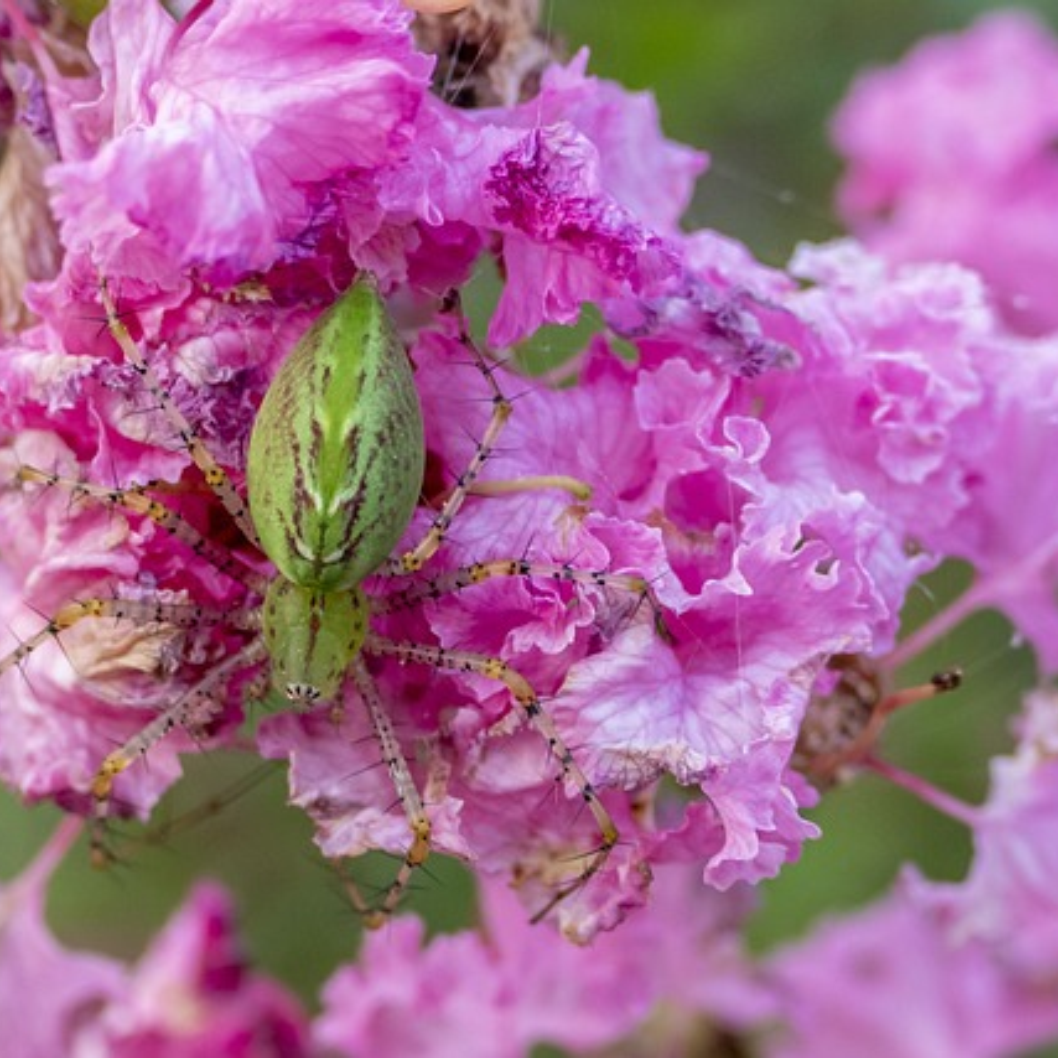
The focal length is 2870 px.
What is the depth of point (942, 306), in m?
0.158
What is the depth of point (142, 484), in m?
0.146
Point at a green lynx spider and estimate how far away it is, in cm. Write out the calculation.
Location: (320, 553)
Opposite edges: (102, 291), (548, 905)
Span in the image = √((548 - 102)² + (905 - 291)²) = 759 px
True span ≈ 3.8 cm
Distance from the camera = focal length · true span / span in the image = 2870 · 3.8 / 759 = 14.4 cm
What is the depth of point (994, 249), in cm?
22.2
